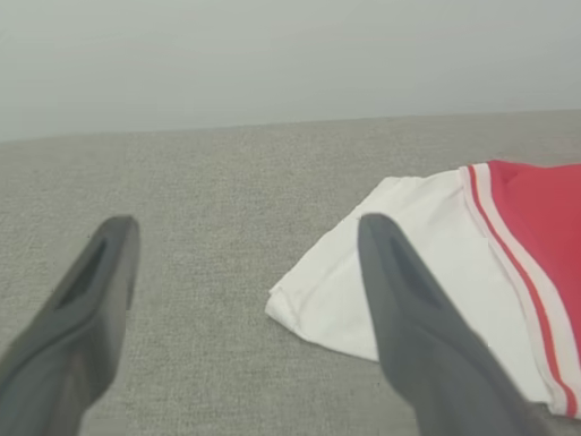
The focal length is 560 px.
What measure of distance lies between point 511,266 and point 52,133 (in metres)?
0.537

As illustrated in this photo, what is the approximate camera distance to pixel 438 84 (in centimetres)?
62.4

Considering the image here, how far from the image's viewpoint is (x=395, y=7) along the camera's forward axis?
0.575 metres

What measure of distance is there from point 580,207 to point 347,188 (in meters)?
0.132

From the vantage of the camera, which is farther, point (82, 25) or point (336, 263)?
point (82, 25)

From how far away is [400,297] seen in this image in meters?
0.082

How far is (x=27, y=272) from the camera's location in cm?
29.5

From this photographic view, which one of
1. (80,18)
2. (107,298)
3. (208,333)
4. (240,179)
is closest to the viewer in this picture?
(107,298)

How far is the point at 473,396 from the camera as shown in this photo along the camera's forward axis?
0.223 feet

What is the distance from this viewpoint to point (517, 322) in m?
0.250

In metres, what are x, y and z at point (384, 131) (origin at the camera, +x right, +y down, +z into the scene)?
(0.073, -0.068, 0.436)

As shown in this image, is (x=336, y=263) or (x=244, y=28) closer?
(x=336, y=263)

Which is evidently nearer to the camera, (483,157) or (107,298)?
(107,298)

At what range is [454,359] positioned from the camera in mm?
72

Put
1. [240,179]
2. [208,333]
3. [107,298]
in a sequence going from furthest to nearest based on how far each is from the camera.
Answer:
[240,179] > [208,333] > [107,298]

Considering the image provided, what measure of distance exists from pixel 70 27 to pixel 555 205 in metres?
0.498

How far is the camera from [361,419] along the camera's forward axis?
8.59 inches

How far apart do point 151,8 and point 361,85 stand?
243 millimetres

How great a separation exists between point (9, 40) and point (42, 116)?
90 millimetres

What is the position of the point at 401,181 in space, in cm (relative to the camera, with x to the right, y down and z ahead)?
(6.8, -2.3, 34.3)

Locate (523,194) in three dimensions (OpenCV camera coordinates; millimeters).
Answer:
(129, -14, 311)

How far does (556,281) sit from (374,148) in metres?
0.178

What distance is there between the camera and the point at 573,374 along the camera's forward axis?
223mm
